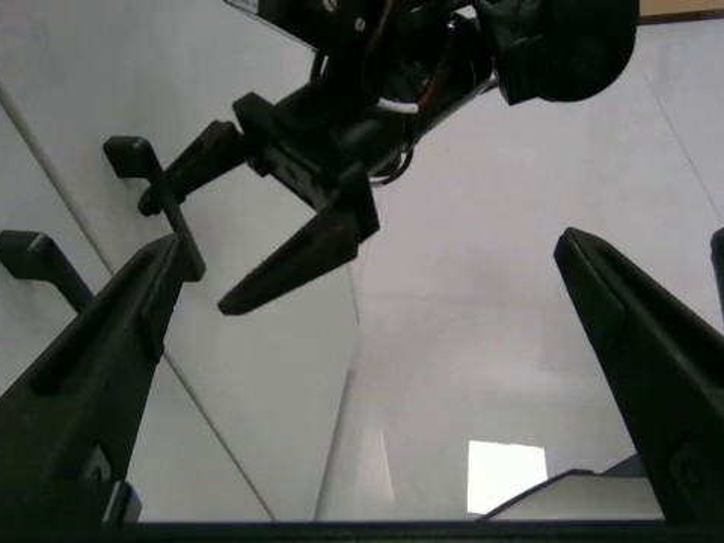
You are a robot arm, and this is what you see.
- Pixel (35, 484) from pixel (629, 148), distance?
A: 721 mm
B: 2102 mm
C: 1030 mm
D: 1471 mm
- D
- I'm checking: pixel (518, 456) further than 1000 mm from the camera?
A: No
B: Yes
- A
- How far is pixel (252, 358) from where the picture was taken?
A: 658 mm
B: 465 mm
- B
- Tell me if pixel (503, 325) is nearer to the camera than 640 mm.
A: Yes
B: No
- B
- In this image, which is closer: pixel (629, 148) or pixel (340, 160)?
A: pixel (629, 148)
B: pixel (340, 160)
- B
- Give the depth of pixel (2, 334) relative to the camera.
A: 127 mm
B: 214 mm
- B
